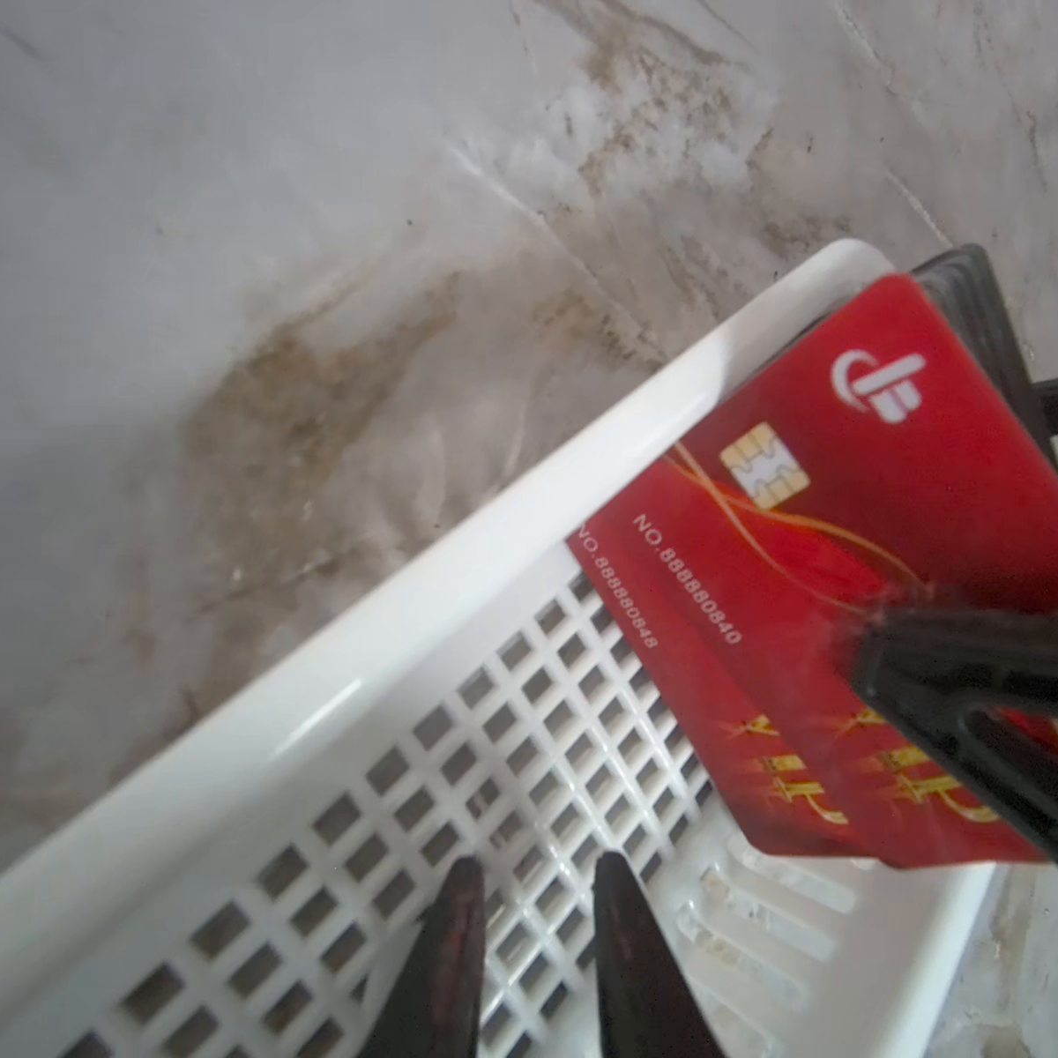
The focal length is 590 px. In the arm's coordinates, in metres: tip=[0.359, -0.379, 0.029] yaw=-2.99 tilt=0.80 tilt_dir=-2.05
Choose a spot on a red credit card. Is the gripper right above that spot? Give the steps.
Red credit card: pixel (863, 487)
Spot straight below the gripper: (518, 872)
Error right in the image ~ 0.020 m
Error up in the image ~ 0.055 m
Image right, in the arm's axes = (cos(yaw), sin(yaw)) = (cos(-2.99), sin(-2.99)) = (-0.989, -0.151)
Image up, in the arm's axes = (-sin(yaw), cos(yaw)) = (0.151, -0.989)
Move = error right * image right + error up * image up = 0.020 * (-0.989, -0.151) + 0.055 * (0.151, -0.989) = (-0.011, -0.057) m
Goal = tip + move = (0.359, -0.379) + (-0.011, -0.057) = (0.348, -0.436) m
Length of the move = sqrt((-0.011)**2 + (-0.057)**2) = 0.058 m
Lined up (within 0.02 m)? 0.058 >= 0.02, so no
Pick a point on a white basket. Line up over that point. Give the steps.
White basket: pixel (205, 927)
Spot straight below the gripper: (518, 872)
Error right in the image ~ -0.047 m
Error up in the image ~ 0.002 m
Image right, in the arm's axes = (cos(yaw), sin(yaw)) = (cos(-2.99), sin(-2.99)) = (-0.989, -0.151)
Image up, in the arm's axes = (-sin(yaw), cos(yaw)) = (0.151, -0.989)
Move = error right * image right + error up * image up = -0.047 * (-0.989, -0.151) + 0.002 * (0.151, -0.989) = (0.047, 0.005) m
Goal = tip + move = (0.359, -0.379) + (0.047, 0.005) = (0.406, -0.374) m
Length of the move = sqrt(0.047**2 + 0.005**2) = 0.047 m
Lined up already (within 0.02 m)? 0.047 >= 0.02, so no
